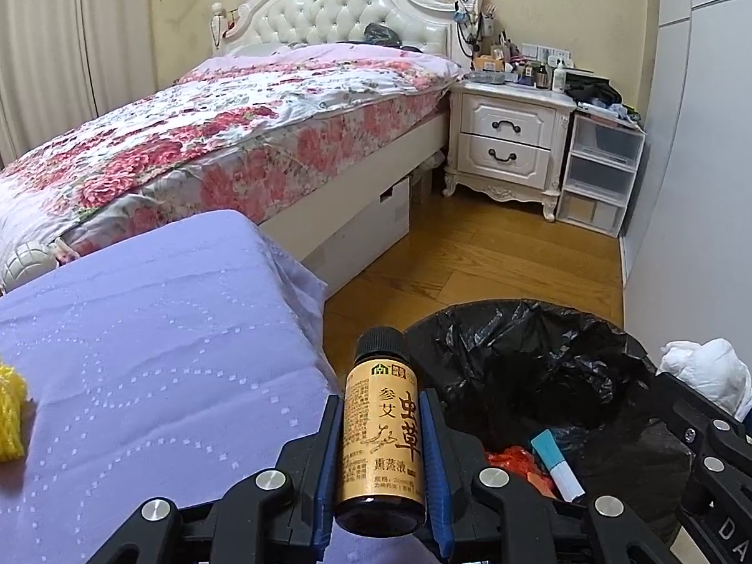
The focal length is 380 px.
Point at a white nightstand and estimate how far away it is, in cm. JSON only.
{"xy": [508, 130], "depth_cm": 141.3}
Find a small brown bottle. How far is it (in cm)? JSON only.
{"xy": [380, 488], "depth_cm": 8.6}
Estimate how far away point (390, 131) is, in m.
1.129
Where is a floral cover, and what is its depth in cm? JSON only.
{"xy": [249, 133], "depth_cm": 67.3}
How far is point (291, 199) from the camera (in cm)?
83.9
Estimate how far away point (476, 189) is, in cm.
166.7
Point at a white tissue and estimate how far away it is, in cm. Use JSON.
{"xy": [695, 367], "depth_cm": 10.8}
